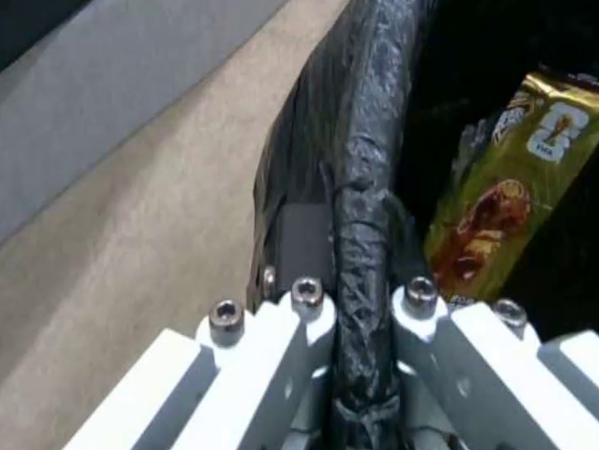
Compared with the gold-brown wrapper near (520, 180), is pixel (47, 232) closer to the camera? nope
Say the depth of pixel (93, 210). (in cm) Close to 53.7 cm.
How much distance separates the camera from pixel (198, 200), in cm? Depth: 56.4 cm.
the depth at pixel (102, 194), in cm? Roughly 54.9 cm from the viewpoint.
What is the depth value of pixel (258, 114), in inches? 25.6 in.
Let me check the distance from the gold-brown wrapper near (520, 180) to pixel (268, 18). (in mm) They're about 615 mm apart.
